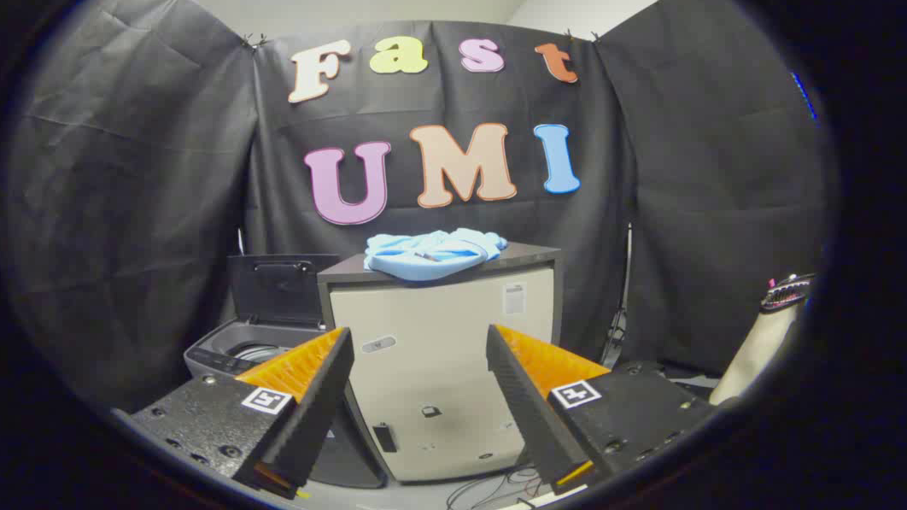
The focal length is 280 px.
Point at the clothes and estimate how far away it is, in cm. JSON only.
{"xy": [431, 254], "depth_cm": 38.3}
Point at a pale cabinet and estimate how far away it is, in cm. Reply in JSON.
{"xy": [439, 373], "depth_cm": 36.9}
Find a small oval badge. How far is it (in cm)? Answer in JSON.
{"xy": [379, 343], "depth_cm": 36.5}
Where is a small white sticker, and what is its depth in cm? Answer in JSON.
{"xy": [513, 300], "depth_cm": 38.6}
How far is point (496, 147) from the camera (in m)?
0.928
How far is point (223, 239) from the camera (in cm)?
75.9
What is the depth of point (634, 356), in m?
0.858
